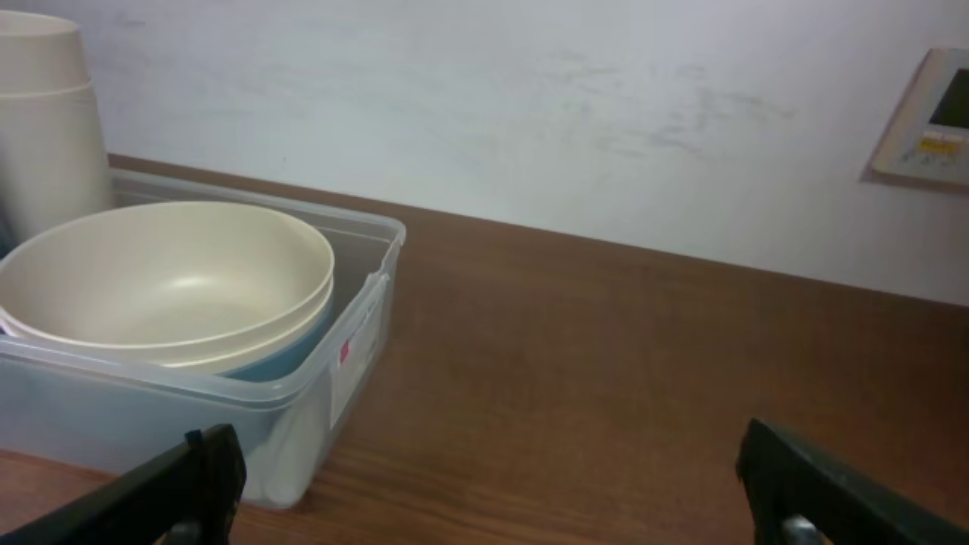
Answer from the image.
Is the gap between the fingertips and the bowl at <173, 282> smaller than 80 cm? Return a boolean. true
Is the gap between the fingertips and the container at <96, 414> smaller than 10 cm? Return a boolean. false
